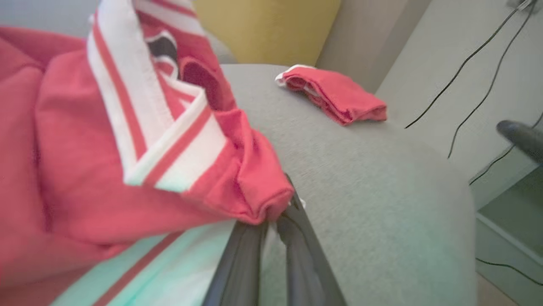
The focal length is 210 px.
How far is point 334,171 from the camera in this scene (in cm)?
20.9

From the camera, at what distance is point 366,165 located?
0.809 ft

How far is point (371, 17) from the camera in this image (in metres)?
0.620

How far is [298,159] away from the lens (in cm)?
20.1

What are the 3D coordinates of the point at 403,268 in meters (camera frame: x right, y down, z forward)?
(0.105, 0.085, 0.160)

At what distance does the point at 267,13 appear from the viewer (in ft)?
1.752

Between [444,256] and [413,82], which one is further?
[413,82]

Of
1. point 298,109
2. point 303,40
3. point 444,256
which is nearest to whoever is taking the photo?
point 444,256

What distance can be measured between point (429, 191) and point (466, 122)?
76.9 centimetres

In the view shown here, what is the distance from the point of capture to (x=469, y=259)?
20.9 centimetres

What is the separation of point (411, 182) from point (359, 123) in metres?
0.121

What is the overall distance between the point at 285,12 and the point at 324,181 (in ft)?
1.737

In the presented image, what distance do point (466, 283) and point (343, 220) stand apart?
14.2 centimetres

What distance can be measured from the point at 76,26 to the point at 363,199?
520 millimetres

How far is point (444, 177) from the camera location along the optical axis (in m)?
0.321

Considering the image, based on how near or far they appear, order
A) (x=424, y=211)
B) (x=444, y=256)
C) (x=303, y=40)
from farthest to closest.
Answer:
1. (x=303, y=40)
2. (x=424, y=211)
3. (x=444, y=256)

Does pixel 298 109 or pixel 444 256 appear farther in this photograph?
pixel 298 109

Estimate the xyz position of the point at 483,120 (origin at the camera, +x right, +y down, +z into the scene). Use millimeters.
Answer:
(794, -153, 738)

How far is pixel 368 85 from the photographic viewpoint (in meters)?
0.750

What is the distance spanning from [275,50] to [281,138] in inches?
18.80

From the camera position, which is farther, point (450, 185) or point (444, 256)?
point (450, 185)

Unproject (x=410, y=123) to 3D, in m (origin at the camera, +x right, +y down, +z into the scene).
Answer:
(0.606, -0.166, 0.893)

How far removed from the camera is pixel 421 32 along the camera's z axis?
0.750 meters
